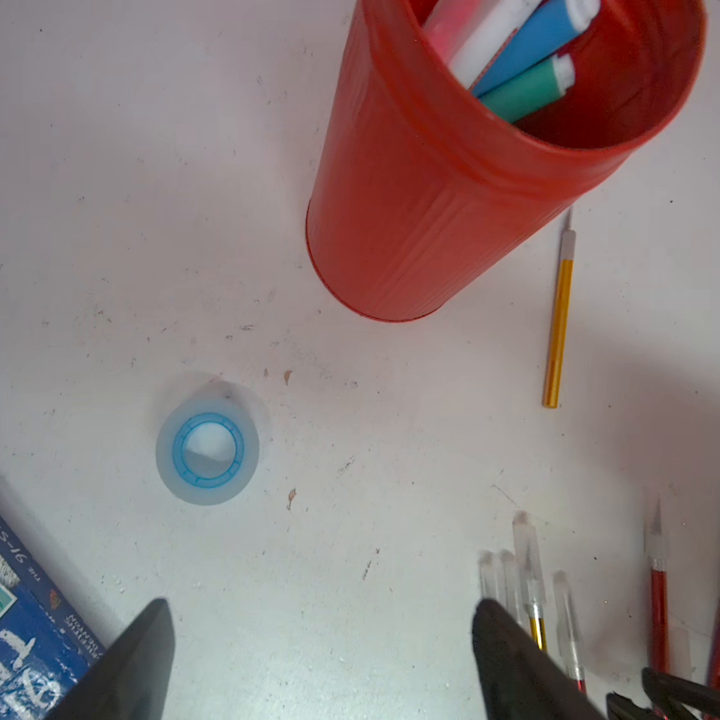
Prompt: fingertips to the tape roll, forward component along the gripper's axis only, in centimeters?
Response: 10.9 centimetres

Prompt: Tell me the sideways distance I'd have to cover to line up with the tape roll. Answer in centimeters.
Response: 5.8 centimetres to the left

